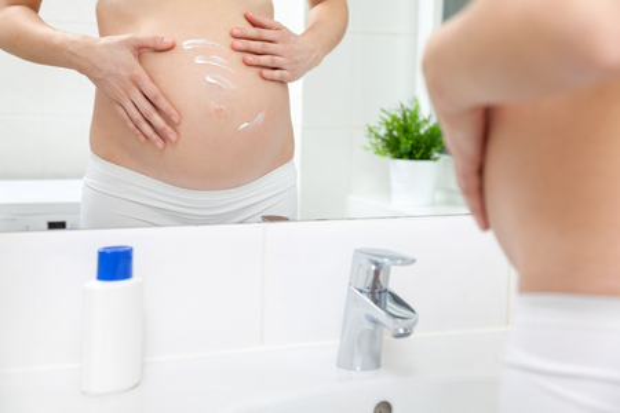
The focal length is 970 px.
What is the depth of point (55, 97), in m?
1.209
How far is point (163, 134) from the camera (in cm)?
122.0
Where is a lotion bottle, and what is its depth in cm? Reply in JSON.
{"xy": [112, 325], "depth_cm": 113.6}
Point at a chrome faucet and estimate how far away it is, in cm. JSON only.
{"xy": [372, 310], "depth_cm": 119.5}
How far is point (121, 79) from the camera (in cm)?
119.5
